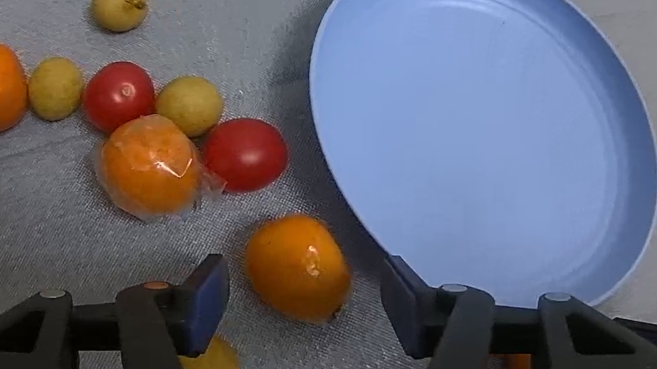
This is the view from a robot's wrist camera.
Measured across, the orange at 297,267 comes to 0.035 meters.
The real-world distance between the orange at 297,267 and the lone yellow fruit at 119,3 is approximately 0.144 meters.
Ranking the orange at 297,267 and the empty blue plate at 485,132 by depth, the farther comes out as the empty blue plate.
